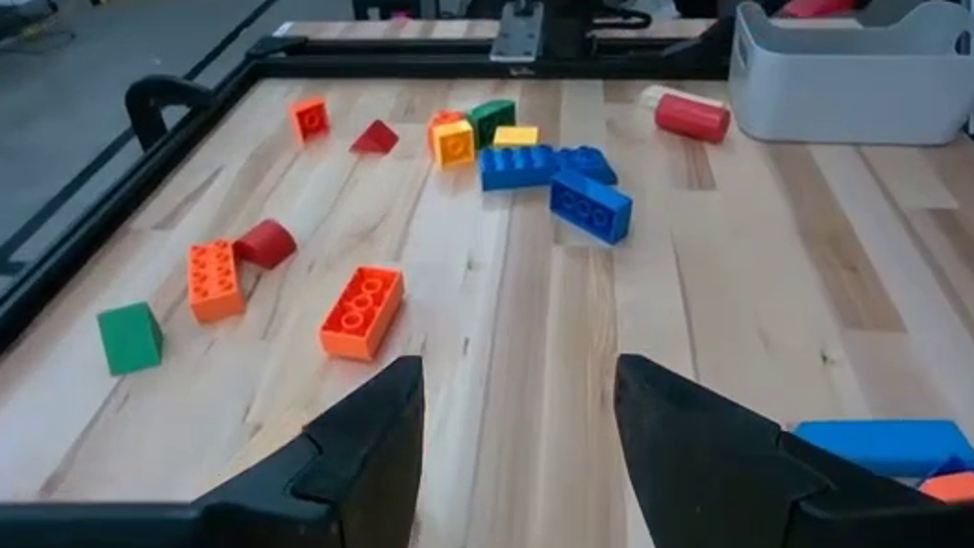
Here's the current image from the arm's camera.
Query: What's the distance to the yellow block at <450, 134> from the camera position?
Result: The yellow block at <450, 134> sits about 53 cm away.
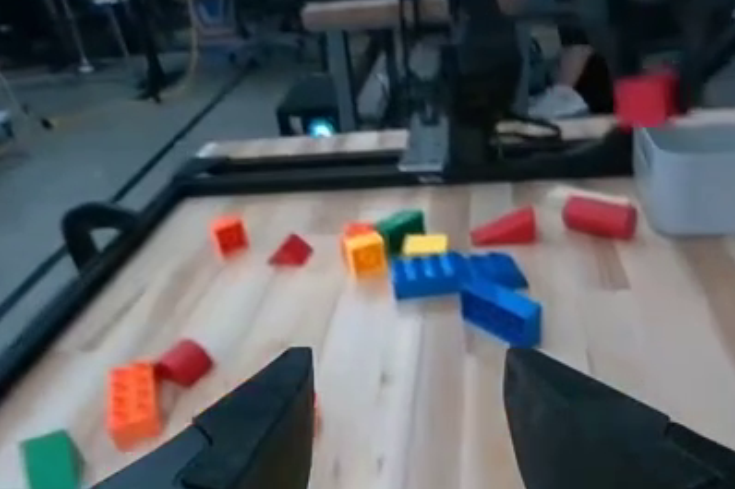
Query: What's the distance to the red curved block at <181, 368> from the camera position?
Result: The red curved block at <181, 368> sits about 45 cm away.
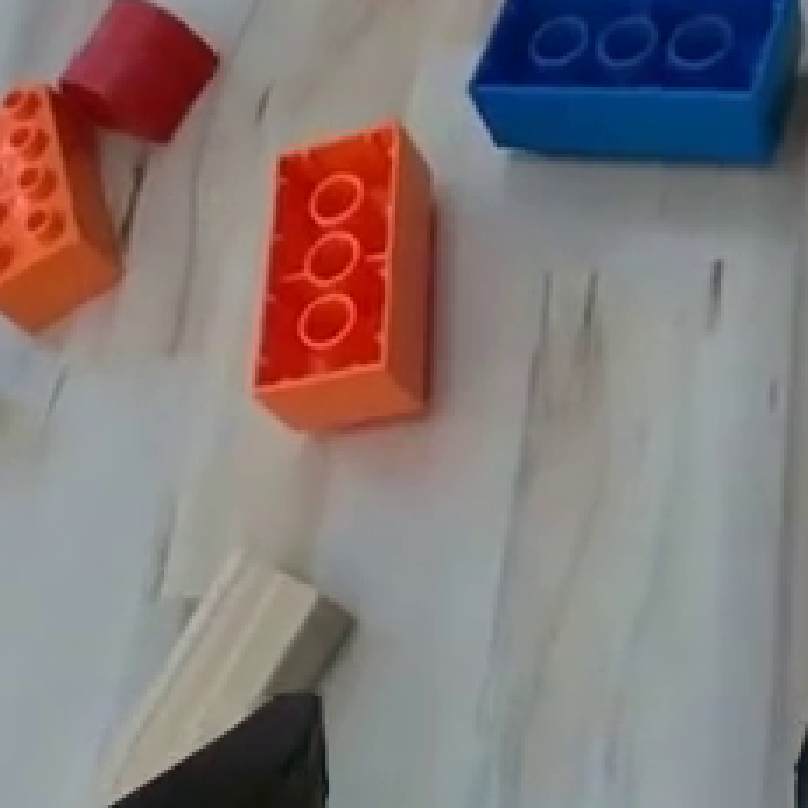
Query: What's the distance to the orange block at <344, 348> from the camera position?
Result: The orange block at <344, 348> sits about 24 cm away.
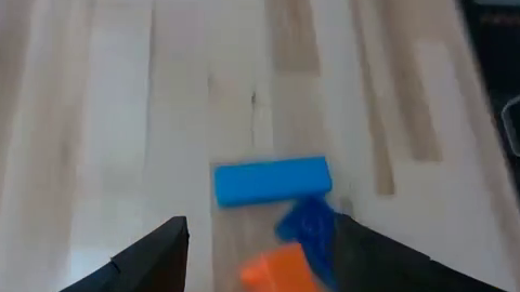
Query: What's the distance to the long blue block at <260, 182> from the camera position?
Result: The long blue block at <260, 182> sits about 23 cm away.
